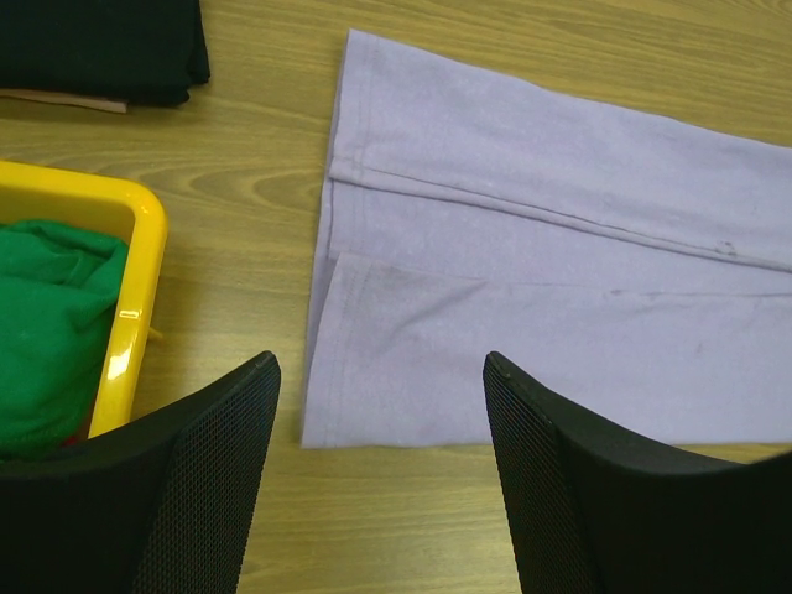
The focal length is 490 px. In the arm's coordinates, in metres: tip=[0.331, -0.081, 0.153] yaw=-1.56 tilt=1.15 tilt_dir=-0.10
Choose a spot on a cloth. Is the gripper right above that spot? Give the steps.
Cloth: pixel (62, 272)
Where the gripper would land: (331, 395)
Error right in the image ≈ -0.124 m
Error up in the image ≈ 0.045 m
Image right, in the arm's axes = (cos(yaw), sin(yaw)) = (cos(-1.56), sin(-1.56)) = (0.011, -1.000)
Image up, in the arm's axes = (-sin(yaw), cos(yaw)) = (1.000, 0.011)
Move = error right * image right + error up * image up = -0.124 * (0.011, -1.000) + 0.045 * (1.000, 0.011) = (0.044, 0.124) m
New position = tip + move = (0.331, -0.081) + (0.044, 0.124) = (0.375, 0.043) m
Distance to move = sqrt(0.044^2 + 0.124^2) = 0.132 m
Lined up (within 0.02 m)? 0.132 >= 0.02, so no
